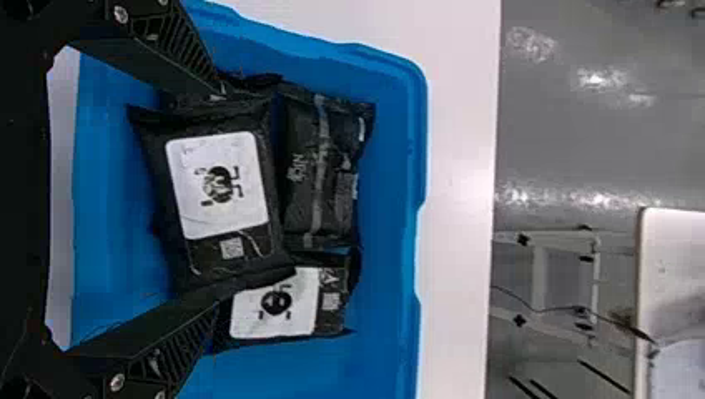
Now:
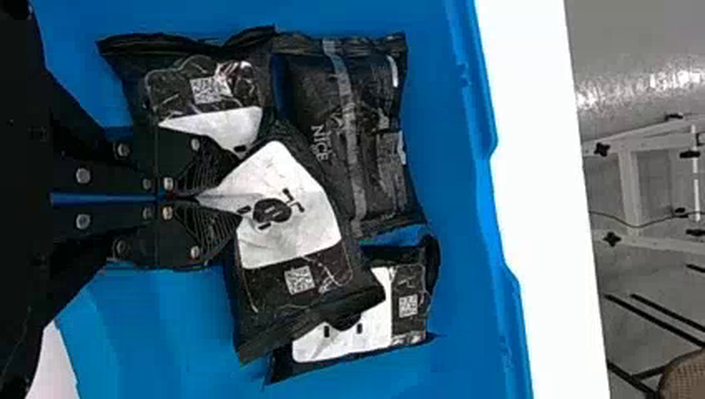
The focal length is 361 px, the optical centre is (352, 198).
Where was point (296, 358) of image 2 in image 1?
[233, 333]
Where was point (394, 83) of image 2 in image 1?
[360, 138]
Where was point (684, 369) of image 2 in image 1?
out of view
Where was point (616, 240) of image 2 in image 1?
[522, 322]
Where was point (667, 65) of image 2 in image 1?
[586, 185]
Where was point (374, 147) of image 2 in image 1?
[336, 180]
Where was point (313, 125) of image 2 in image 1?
[295, 153]
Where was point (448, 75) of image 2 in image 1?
[400, 144]
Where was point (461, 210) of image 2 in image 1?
[390, 244]
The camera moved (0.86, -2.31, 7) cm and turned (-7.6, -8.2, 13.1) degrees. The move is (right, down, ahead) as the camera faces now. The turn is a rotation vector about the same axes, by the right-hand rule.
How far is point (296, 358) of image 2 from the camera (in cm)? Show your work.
Same point in image 1: (233, 333)
Lens distortion: small
Corrected for the turn = (233, 333) rotated by (7.6, 8.2, -13.1) degrees = (317, 294)
Disparity in y = 294 - 358 = -64 px
Pixels from centre = 294 - 198 = 96 px
Depth = (focal length × move down - pixels from centre × move ahead) / disparity = (361 × (-2.31) - 96 × 7) / (-64) = (-833.91 - 672) / (-64) = -1505.91 / (-64) = 23.5 cm
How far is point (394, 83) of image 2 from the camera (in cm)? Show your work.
Same point in image 1: (360, 138)
Lens distortion: small
Corrected for the turn = (360, 138) rotated by (7.6, 8.2, -13.1) degrees = (393, 80)
Disparity in y = 80 - 83 = -3 px, too small to triangulate
Depth by eye ≈ 24.1 cm
